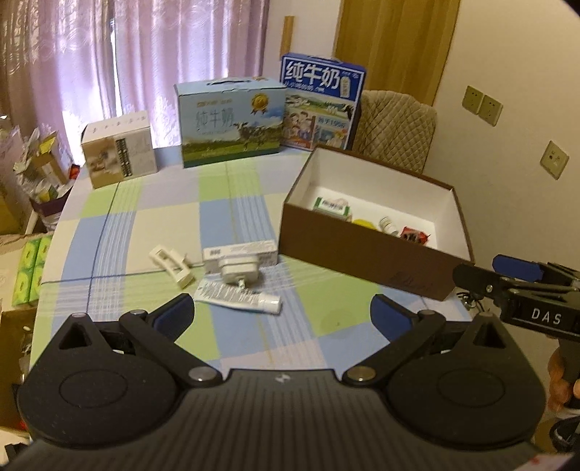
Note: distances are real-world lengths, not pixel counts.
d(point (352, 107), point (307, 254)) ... 444 mm
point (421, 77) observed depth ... 805 mm
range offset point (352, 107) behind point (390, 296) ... 213 mm
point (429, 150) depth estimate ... 988 mm
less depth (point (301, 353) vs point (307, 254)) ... Point (301, 353)
